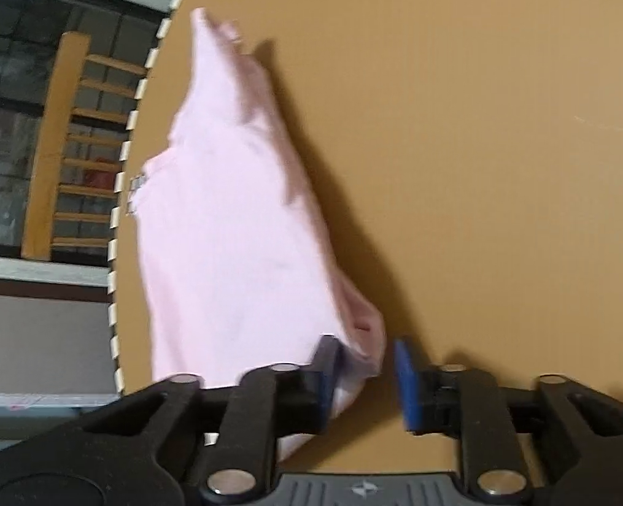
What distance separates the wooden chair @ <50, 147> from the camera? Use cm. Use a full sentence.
From the viewpoint of this photo, the wooden chair @ <50, 147> is 81.1 cm away.
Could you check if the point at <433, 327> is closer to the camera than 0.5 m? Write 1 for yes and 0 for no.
1
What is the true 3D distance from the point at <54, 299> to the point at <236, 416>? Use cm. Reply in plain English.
Straight-line distance, the point at <54, 299> to the point at <236, 416>: 192.2 cm.
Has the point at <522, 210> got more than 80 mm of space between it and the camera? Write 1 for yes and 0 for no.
1
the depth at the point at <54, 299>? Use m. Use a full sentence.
The camera sees the point at <54, 299> at a depth of 1.673 m.
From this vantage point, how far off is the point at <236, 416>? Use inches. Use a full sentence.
From the viewpoint of this photo, the point at <236, 416> is 3.0 in away.
